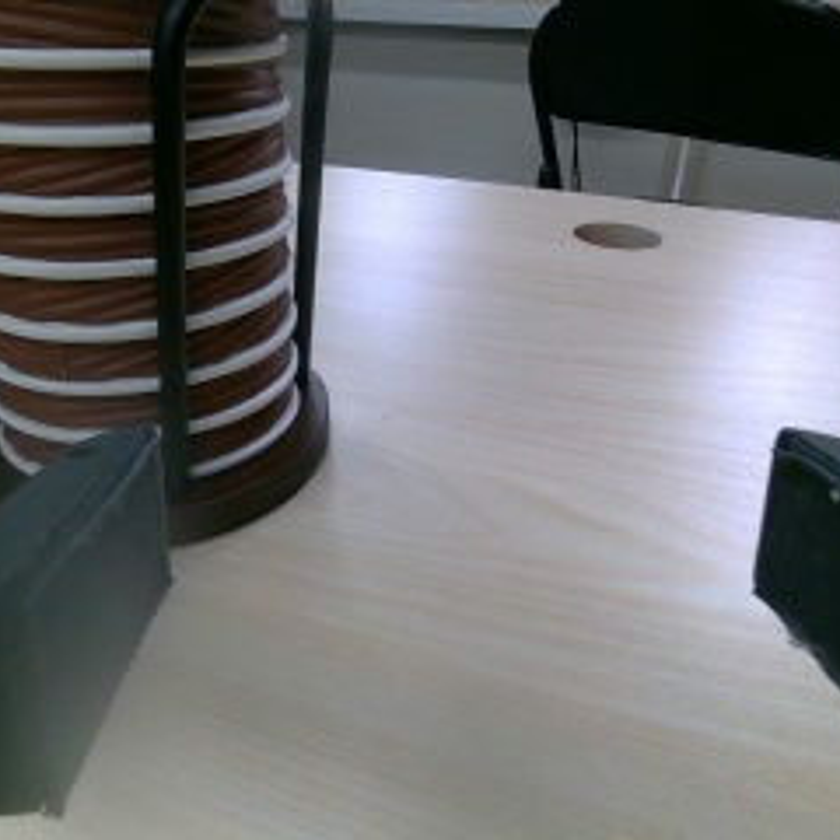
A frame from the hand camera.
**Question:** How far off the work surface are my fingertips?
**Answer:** Approx. 0.070 m.

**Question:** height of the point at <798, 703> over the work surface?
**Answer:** Approx. 0.000 m.

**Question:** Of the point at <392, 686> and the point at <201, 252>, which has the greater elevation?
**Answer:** The point at <201, 252>.

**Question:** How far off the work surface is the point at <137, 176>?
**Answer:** Approx. 0.094 m.

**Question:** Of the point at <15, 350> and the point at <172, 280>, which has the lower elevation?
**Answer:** The point at <15, 350>.

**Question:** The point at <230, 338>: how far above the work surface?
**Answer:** Approx. 0.051 m.

